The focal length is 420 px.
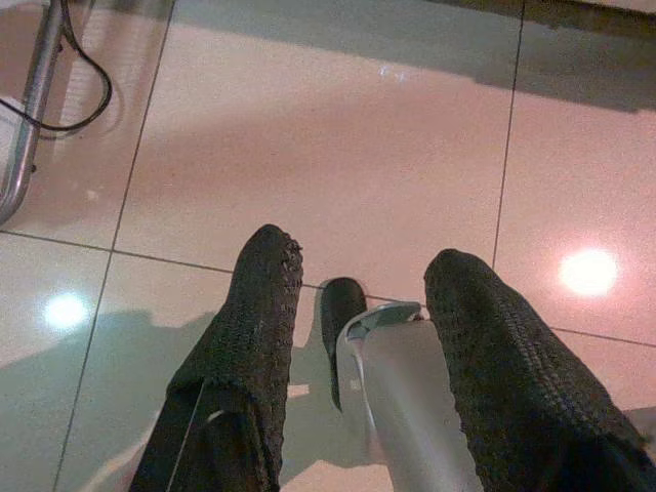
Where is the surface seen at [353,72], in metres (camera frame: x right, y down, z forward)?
(0.036, -0.292, 0.689)

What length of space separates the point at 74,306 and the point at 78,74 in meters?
0.37

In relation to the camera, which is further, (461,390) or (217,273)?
(217,273)

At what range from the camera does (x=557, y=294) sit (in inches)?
26.35

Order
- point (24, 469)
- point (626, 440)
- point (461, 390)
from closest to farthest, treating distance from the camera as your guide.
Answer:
point (626, 440) < point (461, 390) < point (24, 469)

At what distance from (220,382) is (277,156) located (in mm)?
632

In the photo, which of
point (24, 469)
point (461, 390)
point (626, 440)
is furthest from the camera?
point (24, 469)

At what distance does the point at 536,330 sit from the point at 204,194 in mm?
635

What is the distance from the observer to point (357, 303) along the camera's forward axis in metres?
0.60

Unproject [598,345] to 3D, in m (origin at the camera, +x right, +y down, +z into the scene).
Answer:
(0.434, 0.161, 0.670)

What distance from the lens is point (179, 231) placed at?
2.107 feet

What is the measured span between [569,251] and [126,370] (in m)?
0.72

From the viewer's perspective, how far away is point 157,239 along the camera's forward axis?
639mm

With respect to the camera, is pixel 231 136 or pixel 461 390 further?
pixel 231 136

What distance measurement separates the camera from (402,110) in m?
0.69

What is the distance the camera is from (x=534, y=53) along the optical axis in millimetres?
709

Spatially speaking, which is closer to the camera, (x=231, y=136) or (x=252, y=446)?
(x=252, y=446)

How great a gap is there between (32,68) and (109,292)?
1.237 feet

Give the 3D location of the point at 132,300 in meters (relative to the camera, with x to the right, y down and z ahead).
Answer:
(-0.301, 0.081, 0.627)

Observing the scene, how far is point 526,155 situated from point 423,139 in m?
0.17

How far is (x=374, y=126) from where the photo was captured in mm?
679

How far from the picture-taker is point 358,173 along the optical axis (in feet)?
2.19

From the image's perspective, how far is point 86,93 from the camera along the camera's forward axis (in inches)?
25.95
